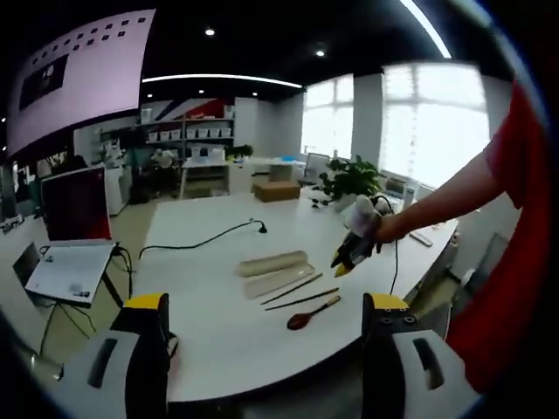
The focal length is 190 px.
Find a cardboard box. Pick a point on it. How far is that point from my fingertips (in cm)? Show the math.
Where the fingertips would meet: at (270, 282), depth ≈ 12.4 cm
Cardboard box: at (266, 191), depth ≈ 120.5 cm
Ahead = object depth - fingertip depth = 120.5 - 12.4 = 108.1 cm
Right of the fingertips ≈ -4.6 cm
Down from the fingertips ≈ -18.0 cm
Total distance = √(ahead² + right² + down²) = √(108.1² + (-4.6)² + (-18.0)²) = 109.7 cm
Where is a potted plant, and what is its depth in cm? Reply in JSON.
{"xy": [350, 179], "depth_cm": 109.7}
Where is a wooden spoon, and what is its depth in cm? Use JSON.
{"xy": [300, 320], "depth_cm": 38.8}
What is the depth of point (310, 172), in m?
3.917
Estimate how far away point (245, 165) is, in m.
3.279
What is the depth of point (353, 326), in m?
0.372
